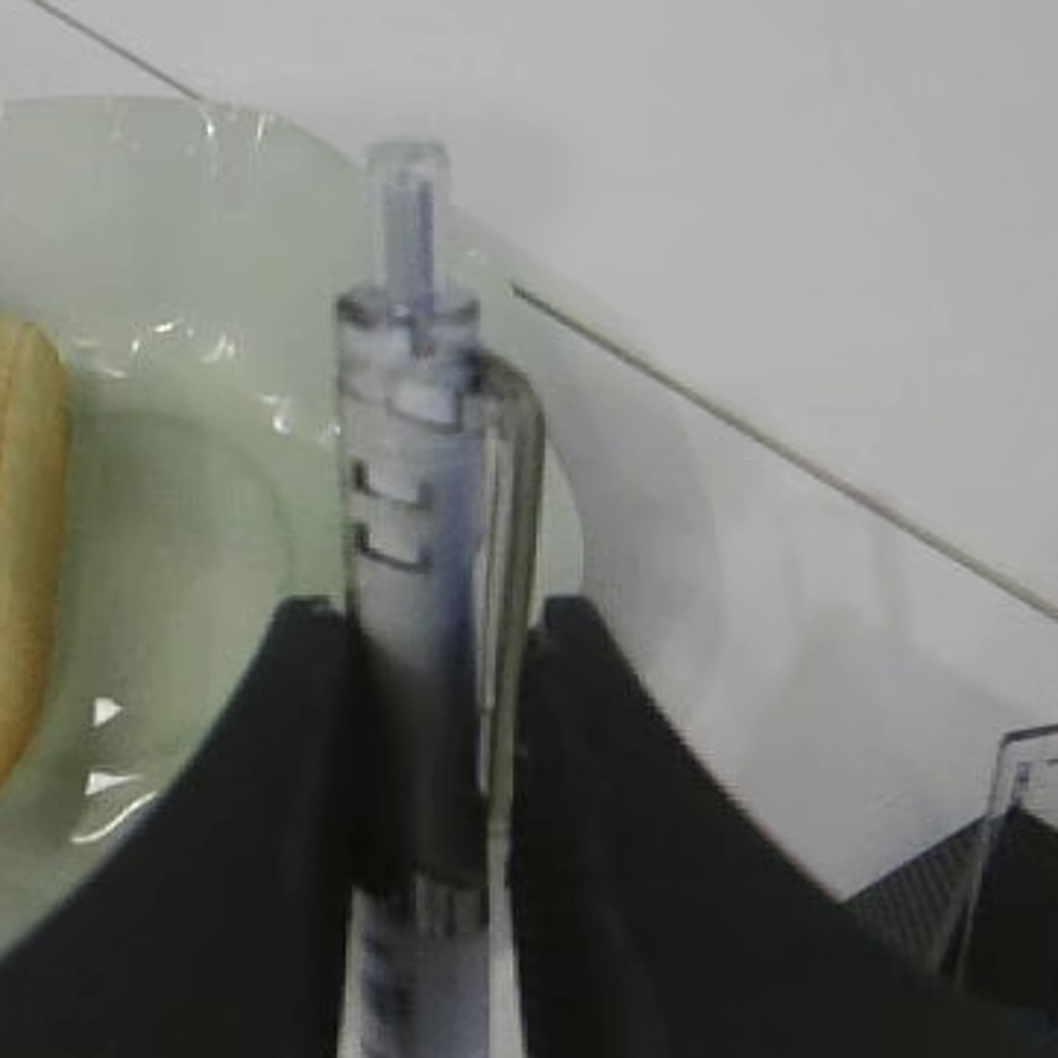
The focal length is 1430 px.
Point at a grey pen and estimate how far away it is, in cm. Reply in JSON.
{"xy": [444, 429], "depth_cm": 10.5}
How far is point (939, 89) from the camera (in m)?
0.444
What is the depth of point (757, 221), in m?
0.420
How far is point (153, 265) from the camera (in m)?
0.380
